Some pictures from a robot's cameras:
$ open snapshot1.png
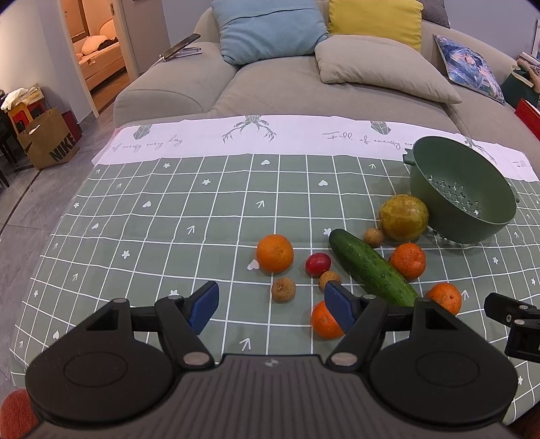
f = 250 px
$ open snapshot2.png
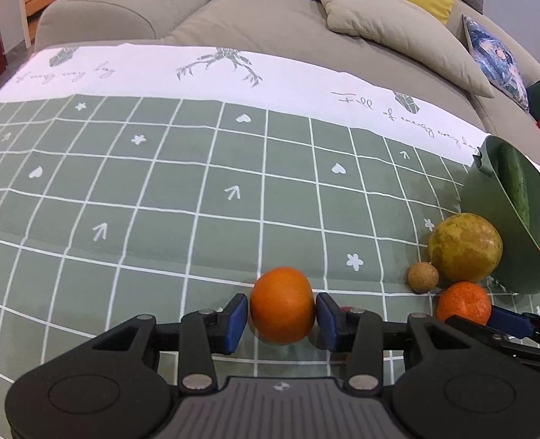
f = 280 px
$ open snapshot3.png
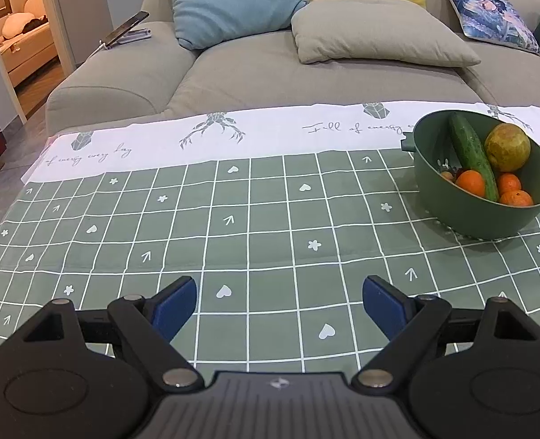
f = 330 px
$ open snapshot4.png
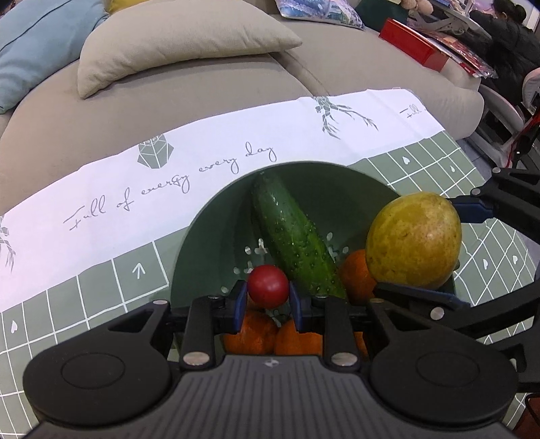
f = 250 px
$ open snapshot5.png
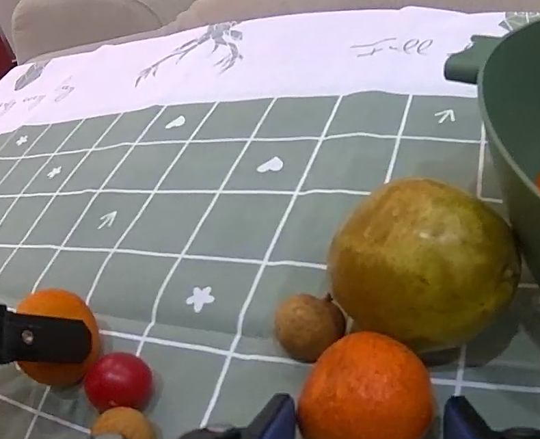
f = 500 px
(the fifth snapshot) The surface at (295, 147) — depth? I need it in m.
About 0.312m
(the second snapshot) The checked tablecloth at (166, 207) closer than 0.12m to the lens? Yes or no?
No
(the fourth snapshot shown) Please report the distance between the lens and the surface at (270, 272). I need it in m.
About 0.153m
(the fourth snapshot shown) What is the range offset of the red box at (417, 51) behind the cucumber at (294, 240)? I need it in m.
About 0.446m
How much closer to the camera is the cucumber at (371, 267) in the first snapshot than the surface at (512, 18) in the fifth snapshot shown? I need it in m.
0.113m
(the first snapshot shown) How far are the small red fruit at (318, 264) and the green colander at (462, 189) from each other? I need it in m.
About 0.335m
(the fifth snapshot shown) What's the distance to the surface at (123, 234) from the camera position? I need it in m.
About 0.298m
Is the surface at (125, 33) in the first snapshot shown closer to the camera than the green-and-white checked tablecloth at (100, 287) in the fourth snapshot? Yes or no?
No
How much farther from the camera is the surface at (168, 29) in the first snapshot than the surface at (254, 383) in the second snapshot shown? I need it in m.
0.999m
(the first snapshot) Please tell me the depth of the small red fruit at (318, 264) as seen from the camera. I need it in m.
About 0.287m
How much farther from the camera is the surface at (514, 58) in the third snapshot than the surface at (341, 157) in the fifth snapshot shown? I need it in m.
0.469m
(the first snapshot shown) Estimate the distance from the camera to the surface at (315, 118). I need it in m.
About 0.529m
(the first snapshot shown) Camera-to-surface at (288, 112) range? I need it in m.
About 0.559m
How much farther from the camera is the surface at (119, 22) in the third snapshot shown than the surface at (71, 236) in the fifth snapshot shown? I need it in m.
0.946m
